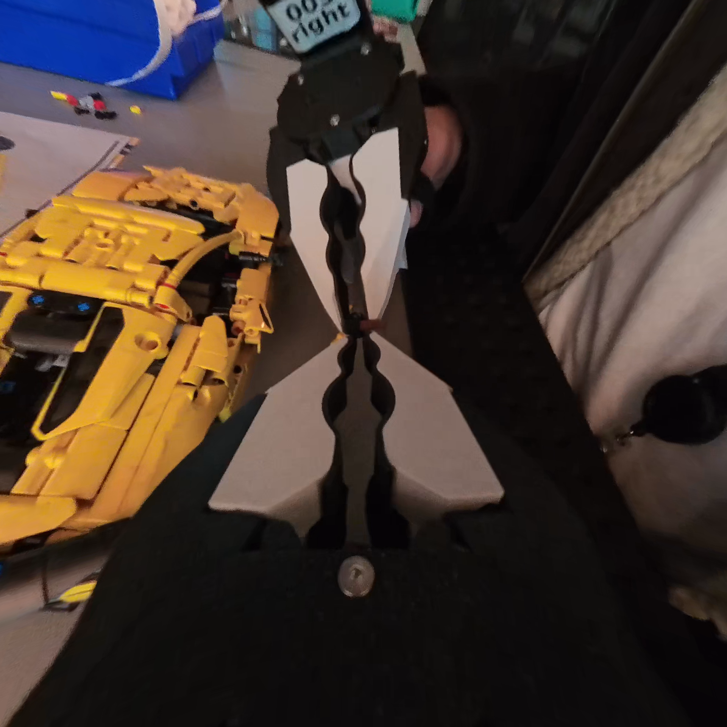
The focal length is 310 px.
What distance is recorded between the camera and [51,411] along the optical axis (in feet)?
0.345

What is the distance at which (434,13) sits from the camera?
0.979 metres

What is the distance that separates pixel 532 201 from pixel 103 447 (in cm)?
32.6

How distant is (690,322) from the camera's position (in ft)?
0.478

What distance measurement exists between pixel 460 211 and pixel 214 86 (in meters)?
0.409

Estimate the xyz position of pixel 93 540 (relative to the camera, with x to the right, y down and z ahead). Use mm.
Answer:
(-80, 53, 91)

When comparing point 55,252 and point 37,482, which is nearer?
point 37,482

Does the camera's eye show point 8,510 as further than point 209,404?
No

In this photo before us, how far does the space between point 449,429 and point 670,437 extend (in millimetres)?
135

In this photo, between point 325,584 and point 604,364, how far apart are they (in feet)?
0.680

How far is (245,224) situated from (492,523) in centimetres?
20.8

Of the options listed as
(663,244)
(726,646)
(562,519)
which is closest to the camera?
(562,519)

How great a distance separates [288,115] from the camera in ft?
0.576

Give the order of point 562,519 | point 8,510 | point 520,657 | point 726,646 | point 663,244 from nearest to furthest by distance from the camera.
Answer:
point 520,657 → point 562,519 → point 8,510 → point 726,646 → point 663,244

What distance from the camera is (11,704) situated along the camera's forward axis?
10.4 centimetres

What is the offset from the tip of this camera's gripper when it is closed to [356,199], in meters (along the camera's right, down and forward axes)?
(-0.005, -0.091, 0.043)

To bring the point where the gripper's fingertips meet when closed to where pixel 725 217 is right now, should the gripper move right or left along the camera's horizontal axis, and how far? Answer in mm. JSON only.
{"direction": "right", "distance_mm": 155}

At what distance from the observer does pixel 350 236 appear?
20.9 centimetres

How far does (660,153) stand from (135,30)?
477 mm

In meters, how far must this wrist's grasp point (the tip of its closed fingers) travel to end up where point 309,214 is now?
0.074

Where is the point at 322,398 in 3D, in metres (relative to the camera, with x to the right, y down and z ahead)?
(-0.012, 0.011, 0.093)

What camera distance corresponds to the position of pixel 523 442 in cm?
17.3

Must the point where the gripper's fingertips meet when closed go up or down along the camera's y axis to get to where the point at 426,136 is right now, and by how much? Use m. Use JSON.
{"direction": "up", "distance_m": 0.101}

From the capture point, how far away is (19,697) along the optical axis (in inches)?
4.15

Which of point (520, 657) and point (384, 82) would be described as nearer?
point (520, 657)

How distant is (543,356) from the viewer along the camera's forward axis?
8.33 inches

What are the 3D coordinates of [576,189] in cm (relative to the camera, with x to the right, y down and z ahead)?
(14.3, -11.7, 20.5)
